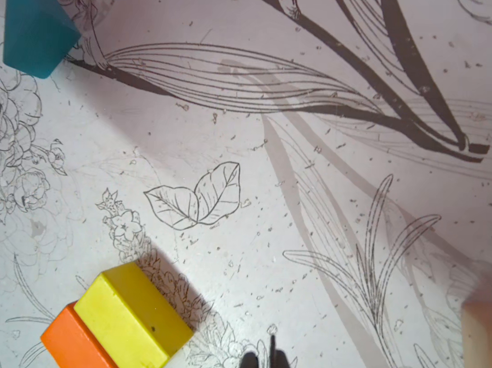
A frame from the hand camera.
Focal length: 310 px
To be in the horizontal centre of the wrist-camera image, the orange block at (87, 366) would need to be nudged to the right.
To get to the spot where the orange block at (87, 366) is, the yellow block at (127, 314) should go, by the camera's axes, 2.6 cm left, 3.1 cm down and 0.7 cm forward.
